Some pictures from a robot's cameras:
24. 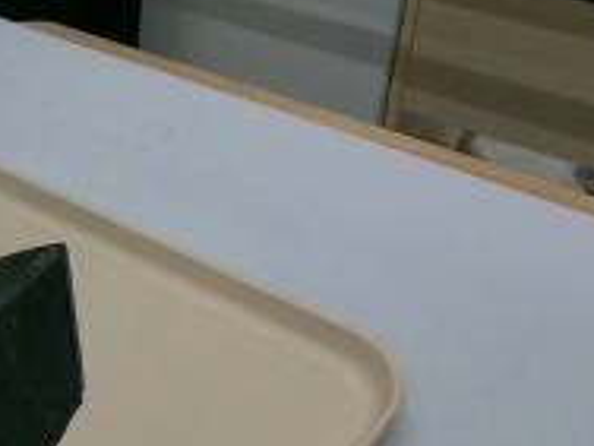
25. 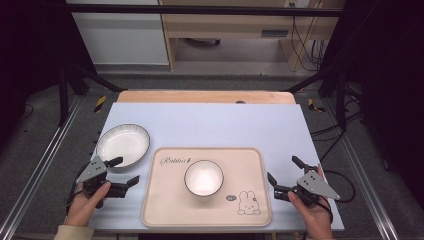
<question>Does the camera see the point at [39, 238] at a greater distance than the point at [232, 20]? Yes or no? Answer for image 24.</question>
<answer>No</answer>
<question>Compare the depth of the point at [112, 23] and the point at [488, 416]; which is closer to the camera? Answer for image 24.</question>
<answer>The point at [488, 416] is in front.</answer>
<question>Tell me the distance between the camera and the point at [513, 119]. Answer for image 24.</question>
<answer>Roughly 1.40m.</answer>
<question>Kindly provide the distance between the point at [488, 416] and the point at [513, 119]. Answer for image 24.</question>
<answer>Best guess: 1.25m.</answer>
